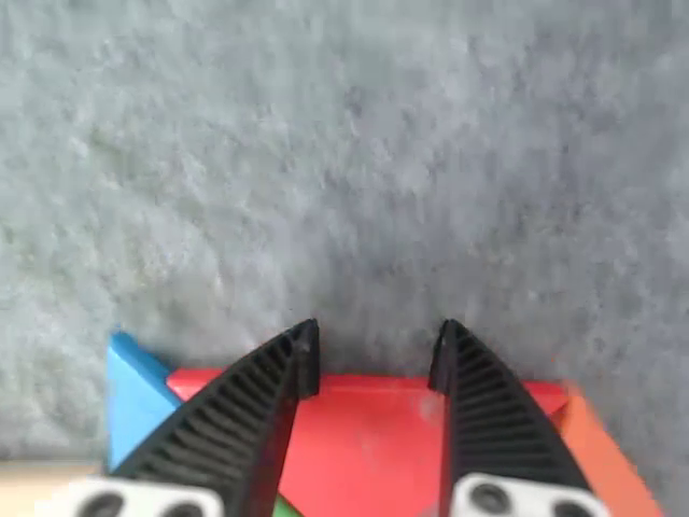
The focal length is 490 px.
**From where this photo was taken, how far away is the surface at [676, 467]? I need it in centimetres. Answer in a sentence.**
That's 13.0 cm.

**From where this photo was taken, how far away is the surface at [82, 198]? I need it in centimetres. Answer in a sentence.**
That's 11.8 cm.

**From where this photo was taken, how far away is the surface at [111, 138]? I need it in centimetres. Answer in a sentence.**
That's 11.6 cm.

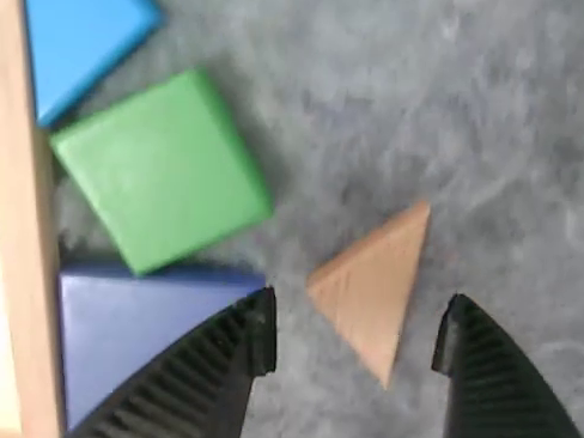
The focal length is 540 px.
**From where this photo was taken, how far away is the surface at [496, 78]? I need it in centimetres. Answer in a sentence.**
That's 11.9 cm.

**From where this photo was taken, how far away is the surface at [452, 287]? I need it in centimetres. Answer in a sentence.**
That's 13.6 cm.

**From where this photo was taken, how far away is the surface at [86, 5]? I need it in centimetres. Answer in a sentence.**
That's 10.8 cm.

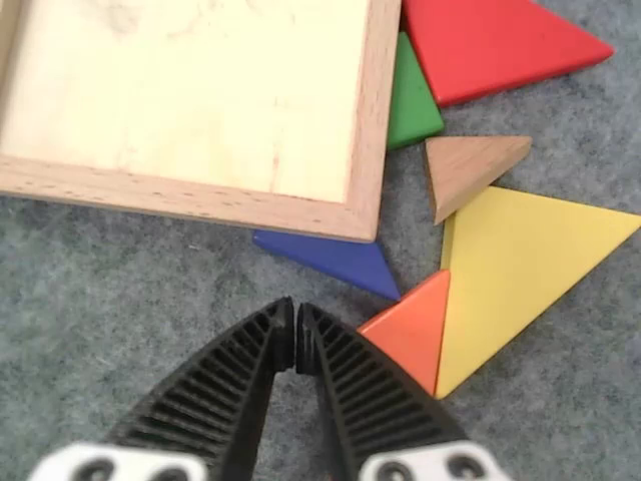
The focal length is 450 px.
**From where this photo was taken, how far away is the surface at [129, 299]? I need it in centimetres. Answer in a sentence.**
That's 13.4 cm.

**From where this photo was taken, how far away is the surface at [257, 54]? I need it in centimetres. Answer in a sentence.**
That's 14.5 cm.

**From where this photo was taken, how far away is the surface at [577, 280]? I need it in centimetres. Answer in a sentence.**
That's 15.1 cm.

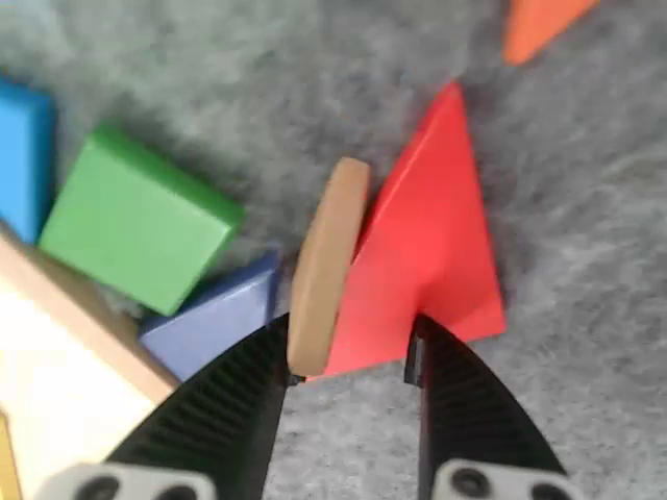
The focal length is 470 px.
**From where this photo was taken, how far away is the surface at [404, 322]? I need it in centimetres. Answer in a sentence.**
That's 12.8 cm.

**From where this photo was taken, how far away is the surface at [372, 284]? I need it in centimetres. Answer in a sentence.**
That's 12.1 cm.

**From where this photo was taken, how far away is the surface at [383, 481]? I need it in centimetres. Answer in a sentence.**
That's 17.8 cm.

